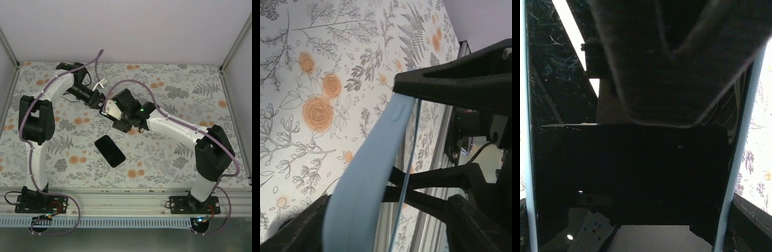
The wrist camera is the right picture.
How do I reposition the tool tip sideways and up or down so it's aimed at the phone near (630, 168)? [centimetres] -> right by 0.1; up by 2.5
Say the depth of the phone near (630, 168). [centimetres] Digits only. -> 7.9
